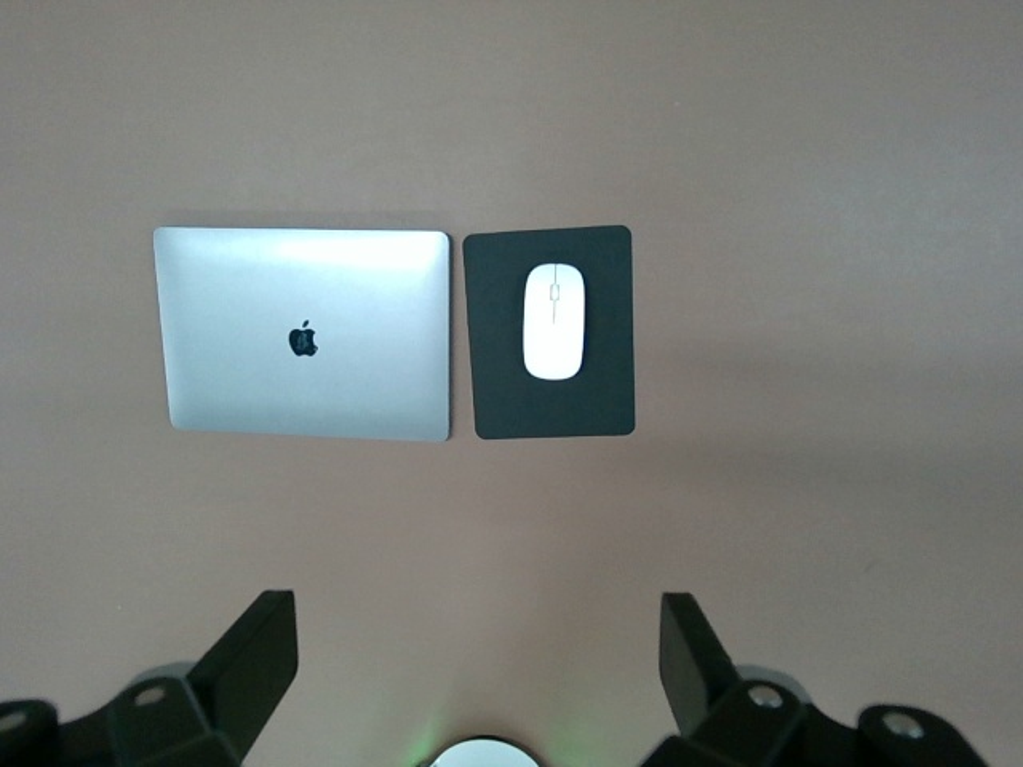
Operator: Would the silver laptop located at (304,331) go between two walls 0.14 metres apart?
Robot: Nope.
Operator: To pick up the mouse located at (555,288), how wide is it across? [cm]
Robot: 5.8
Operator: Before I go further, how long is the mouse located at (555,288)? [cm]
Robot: 11.1
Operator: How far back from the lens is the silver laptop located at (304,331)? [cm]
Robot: 63.0
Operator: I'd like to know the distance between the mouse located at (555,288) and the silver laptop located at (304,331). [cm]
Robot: 25.9
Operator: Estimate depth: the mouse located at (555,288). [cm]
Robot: 59.2
